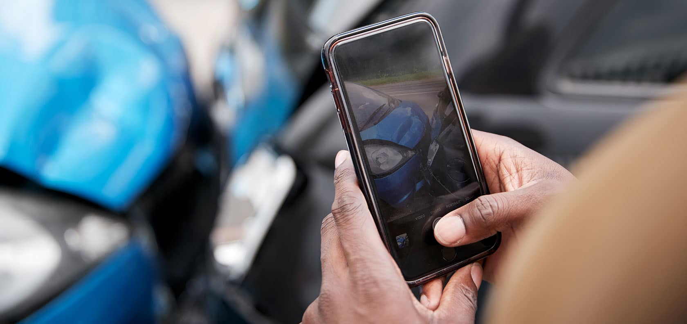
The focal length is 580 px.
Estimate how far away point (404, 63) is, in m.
0.311
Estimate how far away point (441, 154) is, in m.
0.321
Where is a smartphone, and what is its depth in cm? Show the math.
Location: (407, 138)
Edge pixels: (378, 23), (442, 274)
Size in the image = √((442 − 378)² + (274 − 23)²) = 259 px
Actual size ≈ 14.0 cm
Depth = focal length × actual size ÷ size in the image = 580 × 14.0 ÷ 259 = 31.4 cm
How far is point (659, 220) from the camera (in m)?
0.216
